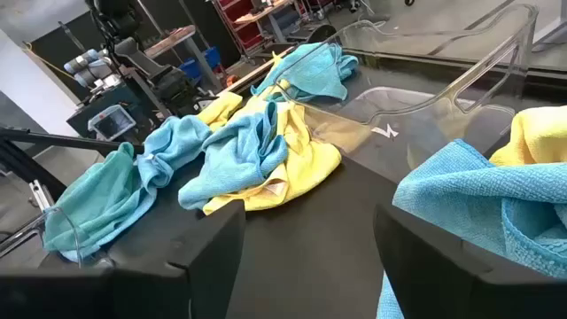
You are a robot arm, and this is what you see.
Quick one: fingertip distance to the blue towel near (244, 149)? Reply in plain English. The blue towel near (244, 149) is located 318 millimeters from the end effector's fingertips.
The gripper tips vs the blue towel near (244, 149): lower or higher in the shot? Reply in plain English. In the shot, the gripper tips appear lower than the blue towel near (244, 149).
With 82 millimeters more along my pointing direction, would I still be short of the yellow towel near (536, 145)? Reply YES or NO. YES
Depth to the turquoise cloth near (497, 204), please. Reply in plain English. From the lens, the turquoise cloth near (497, 204) is about 165 millimeters away.
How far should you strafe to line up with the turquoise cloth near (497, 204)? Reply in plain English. To line the gripper up with the turquoise cloth near (497, 204), it needs to move 112 millimeters right.
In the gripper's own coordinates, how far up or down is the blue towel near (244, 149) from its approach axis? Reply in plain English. For the arm to point straight at the blue towel near (244, 149), its up/down shift in the gripper frame is 74 millimeters down.
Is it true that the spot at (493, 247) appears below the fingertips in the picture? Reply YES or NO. YES.
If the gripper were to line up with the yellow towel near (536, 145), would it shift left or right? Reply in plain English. The yellow towel near (536, 145) is positioned to the gripper's right.
